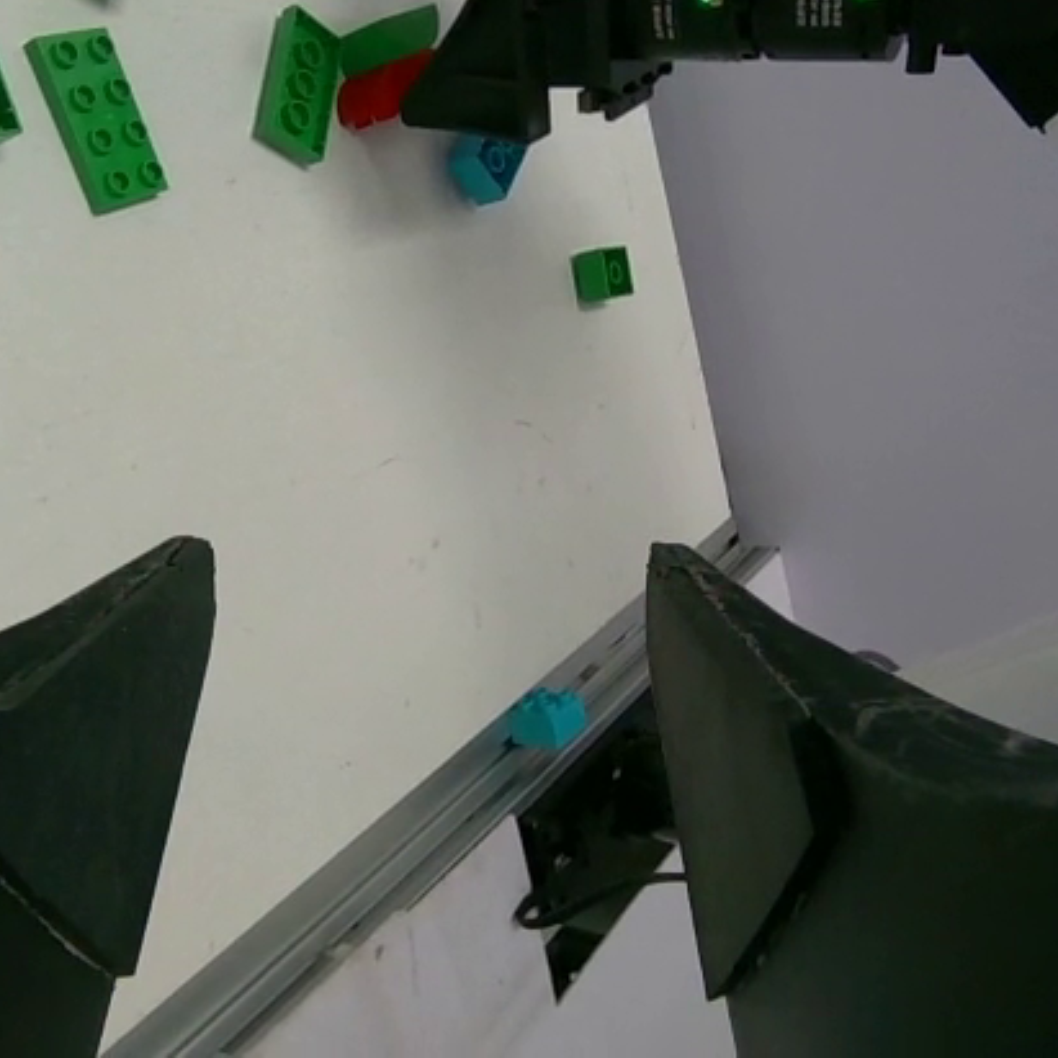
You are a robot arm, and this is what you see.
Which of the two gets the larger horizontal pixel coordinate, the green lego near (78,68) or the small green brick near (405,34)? The small green brick
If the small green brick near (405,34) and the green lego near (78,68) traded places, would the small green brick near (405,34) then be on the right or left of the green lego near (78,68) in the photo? Left
